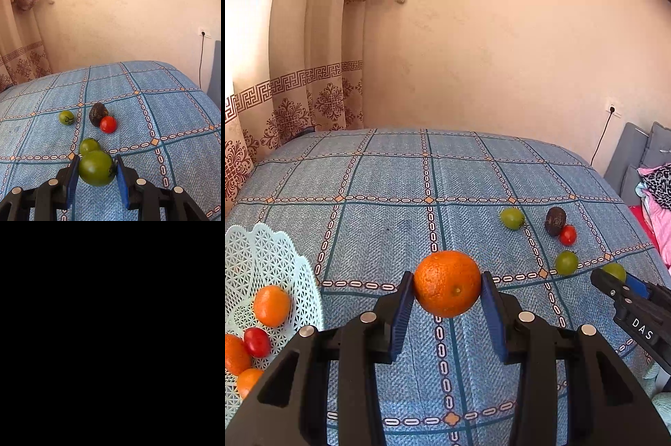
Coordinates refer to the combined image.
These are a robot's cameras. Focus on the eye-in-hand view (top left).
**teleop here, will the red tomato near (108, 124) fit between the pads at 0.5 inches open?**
no

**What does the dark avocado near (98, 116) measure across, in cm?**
Probably around 2.4 centimetres.

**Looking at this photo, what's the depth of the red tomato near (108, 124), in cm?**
19.5 centimetres from the camera.

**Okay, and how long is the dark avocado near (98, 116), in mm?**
Around 36 millimetres long.

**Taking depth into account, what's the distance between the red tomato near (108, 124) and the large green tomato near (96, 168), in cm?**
Straight line: 10.4 centimetres.

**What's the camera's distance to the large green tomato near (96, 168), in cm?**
The large green tomato near (96, 168) sits about 9.9 centimetres away.

